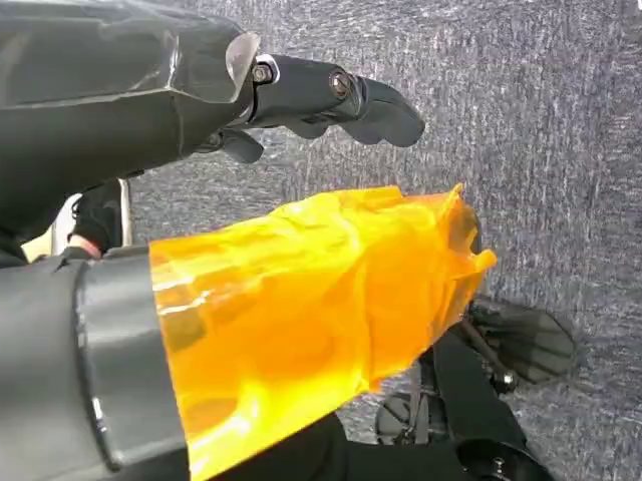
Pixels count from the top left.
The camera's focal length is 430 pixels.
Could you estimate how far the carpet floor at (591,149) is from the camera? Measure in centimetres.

44.1

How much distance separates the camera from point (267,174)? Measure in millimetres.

677

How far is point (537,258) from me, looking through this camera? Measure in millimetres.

474

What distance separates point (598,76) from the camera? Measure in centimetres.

43.5

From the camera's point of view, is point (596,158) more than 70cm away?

Nope

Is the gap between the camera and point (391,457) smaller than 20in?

Yep

